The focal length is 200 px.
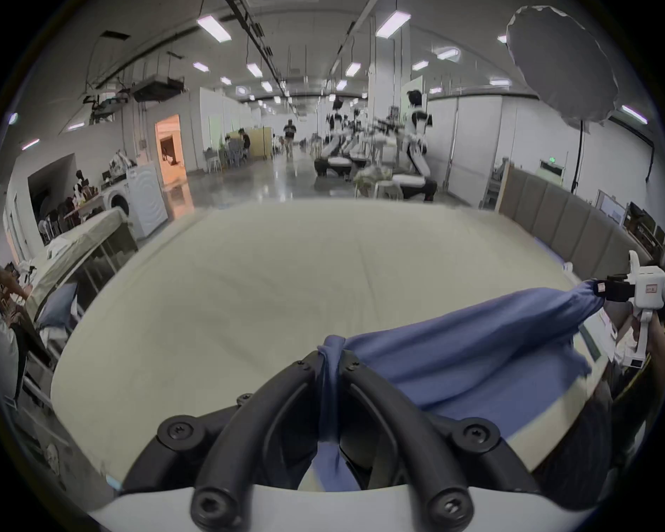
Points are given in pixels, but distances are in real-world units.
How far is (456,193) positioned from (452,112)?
1490 millimetres

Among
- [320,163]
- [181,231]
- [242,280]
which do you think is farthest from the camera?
[320,163]

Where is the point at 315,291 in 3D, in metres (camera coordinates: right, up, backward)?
(-0.035, -0.055, -0.425)

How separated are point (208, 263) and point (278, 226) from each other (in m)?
0.29

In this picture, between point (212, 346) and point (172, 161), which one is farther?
point (172, 161)

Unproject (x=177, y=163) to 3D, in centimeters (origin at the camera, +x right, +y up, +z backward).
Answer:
(-548.1, 364.1, -507.6)

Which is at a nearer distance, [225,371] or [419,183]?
[225,371]

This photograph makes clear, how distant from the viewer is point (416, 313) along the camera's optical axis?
37.5cm

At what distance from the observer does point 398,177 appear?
2366 millimetres

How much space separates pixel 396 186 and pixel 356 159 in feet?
11.60

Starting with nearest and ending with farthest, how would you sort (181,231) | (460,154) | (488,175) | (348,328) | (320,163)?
(348,328), (181,231), (488,175), (460,154), (320,163)

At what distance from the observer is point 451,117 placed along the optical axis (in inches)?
96.47

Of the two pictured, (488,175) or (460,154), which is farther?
(460,154)

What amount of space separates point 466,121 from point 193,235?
3741mm

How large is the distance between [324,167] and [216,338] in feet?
12.47

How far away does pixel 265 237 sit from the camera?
62.9 cm

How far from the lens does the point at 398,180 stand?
2.35 m

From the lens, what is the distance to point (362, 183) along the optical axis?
1.54 metres

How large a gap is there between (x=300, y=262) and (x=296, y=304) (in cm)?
14.8

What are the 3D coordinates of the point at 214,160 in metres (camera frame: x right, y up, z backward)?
(-3.926, 3.528, -5.352)

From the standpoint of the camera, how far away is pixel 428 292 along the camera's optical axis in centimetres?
42.8

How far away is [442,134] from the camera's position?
9.363ft

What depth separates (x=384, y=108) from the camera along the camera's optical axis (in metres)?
4.50
